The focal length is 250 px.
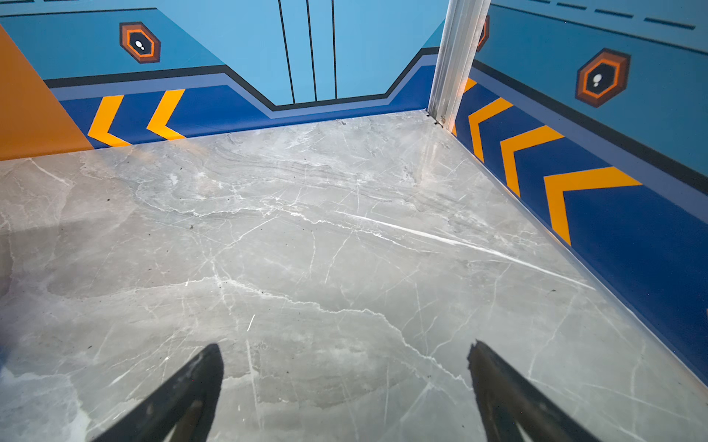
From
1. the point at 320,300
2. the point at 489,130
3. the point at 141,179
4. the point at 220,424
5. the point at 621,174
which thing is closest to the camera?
the point at 220,424

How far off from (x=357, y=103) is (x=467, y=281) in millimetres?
342

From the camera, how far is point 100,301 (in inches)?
7.88

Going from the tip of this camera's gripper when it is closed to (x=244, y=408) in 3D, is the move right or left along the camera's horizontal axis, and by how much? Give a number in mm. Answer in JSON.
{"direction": "left", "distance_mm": 61}

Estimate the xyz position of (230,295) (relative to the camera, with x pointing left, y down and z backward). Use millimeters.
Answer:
(94, 63, -203)

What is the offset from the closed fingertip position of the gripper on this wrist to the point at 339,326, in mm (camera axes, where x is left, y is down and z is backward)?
(4, 28, -91)

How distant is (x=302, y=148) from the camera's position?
35.2cm

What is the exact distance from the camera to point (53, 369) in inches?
6.59

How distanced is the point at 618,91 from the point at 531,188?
12.4 cm

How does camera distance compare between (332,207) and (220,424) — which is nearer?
(220,424)

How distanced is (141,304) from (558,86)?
45.1cm

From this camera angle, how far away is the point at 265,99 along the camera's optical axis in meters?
0.404

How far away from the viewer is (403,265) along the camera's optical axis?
0.221 m

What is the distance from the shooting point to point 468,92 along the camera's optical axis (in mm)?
412

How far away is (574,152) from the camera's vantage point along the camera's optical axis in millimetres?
268

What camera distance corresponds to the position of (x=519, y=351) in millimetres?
172

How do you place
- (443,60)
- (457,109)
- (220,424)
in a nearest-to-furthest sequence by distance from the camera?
(220,424) < (443,60) < (457,109)

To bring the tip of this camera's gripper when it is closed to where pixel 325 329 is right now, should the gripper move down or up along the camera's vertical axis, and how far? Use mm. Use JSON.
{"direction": "down", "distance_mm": 30}

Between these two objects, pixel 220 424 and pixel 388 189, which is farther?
pixel 388 189

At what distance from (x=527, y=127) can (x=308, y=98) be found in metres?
0.322

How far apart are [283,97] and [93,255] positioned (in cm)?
31.0

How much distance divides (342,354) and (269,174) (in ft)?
0.711

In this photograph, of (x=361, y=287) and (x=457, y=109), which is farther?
(x=457, y=109)

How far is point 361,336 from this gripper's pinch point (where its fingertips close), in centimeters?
9.3

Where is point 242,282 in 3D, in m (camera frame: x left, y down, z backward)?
(0.088, 0.055, -0.210)

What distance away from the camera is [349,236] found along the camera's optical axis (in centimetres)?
24.3

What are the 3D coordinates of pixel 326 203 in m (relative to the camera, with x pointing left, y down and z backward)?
(0.022, -0.010, -0.275)
